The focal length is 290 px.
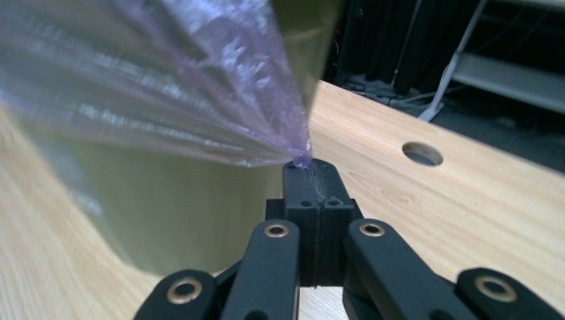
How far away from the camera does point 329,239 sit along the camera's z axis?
0.257 feet

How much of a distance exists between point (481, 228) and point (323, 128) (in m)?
0.20

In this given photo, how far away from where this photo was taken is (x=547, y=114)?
163.1cm

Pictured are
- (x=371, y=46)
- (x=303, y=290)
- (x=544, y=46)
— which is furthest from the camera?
(x=371, y=46)

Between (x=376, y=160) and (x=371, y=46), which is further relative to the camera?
(x=371, y=46)

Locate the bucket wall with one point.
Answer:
(192, 220)

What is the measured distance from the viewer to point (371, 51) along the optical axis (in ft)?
6.67

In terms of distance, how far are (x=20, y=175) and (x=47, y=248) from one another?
4.09 inches

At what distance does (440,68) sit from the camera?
1810mm

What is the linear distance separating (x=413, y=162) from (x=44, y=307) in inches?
14.13

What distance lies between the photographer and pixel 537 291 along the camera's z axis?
22.6cm

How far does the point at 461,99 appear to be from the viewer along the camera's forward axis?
1.84 metres

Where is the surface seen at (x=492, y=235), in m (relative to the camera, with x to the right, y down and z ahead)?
(0.194, 0.070, 0.265)

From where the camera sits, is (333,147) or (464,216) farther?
(333,147)

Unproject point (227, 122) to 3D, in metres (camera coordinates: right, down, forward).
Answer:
(-0.020, -0.014, 0.105)

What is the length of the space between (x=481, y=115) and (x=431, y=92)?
13.27 inches

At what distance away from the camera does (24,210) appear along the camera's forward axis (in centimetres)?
24.2

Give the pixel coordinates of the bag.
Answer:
[200, 86]

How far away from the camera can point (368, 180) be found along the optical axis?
12.21 inches
